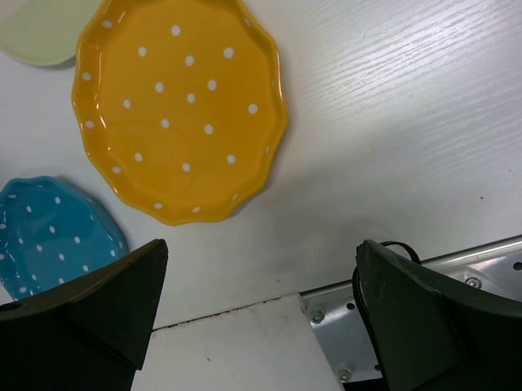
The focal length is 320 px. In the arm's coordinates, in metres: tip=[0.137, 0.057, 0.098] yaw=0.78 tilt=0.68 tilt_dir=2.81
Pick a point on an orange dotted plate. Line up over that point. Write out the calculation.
Orange dotted plate: at (175, 114)
Spot straight below the gripper: (311, 191)
Error right in the image ≈ -0.113 m
Error up in the image ≈ 0.059 m
Image right, in the arm's axes = (cos(yaw), sin(yaw)) = (cos(0.78), sin(0.78)) = (0.711, 0.703)
Image up, in the arm's axes = (-sin(yaw), cos(yaw)) = (-0.703, 0.711)
Move = error right × image right + error up × image up = -0.113 × (0.711, 0.703) + 0.059 × (-0.703, 0.711) = (-0.122, -0.037) m
Target = tip + move = (0.137, 0.057) + (-0.122, -0.037) = (0.015, 0.020) m
Length of the move = √((-0.122)² + (-0.037)²) = 0.127 m
Lined up already (within 0.02 m)? 0.127 ≥ 0.02, so no
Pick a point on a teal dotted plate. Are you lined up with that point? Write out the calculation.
Teal dotted plate: at (49, 236)
Spot straight below the gripper: (311, 191)
Error right in the image ≈ -0.290 m
Error up in the image ≈ -0.072 m
Image right, in the arm's axes = (cos(yaw), sin(yaw)) = (cos(0.78), sin(0.78)) = (0.711, 0.703)
Image up, in the arm's axes = (-sin(yaw), cos(yaw)) = (-0.703, 0.711)
Move = error right × image right + error up × image up = -0.290 × (0.711, 0.703) + (-0.072) × (-0.703, 0.711) = (-0.156, -0.255) m
Target = tip + move = (0.137, 0.057) + (-0.156, -0.255) = (-0.019, -0.198) m
Length of the move = √((-0.156)² + (-0.255)²) = 0.299 m
Lined up (within 0.02 m)? 0.299 ≥ 0.02, so no
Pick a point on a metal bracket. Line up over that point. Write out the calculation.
Metal bracket: at (496, 272)
Spot straight below the gripper: (311, 191)
Error right in the image ≈ 0.131 m
Error up in the image ≈ -0.044 m
Image right, in the arm's axes = (cos(yaw), sin(yaw)) = (cos(0.78), sin(0.78)) = (0.711, 0.703)
Image up, in the arm's axes = (-sin(yaw), cos(yaw)) = (-0.703, 0.711)
Move = error right × image right + error up × image up = 0.131 × (0.711, 0.703) + (-0.044) × (-0.703, 0.711) = (0.124, 0.061) m
Target = tip + move = (0.137, 0.057) + (0.124, 0.061) = (0.261, 0.118) m
Length of the move = √(0.124² + 0.061²) = 0.138 m
Lined up already (within 0.02 m)? 0.138 ≥ 0.02, so no
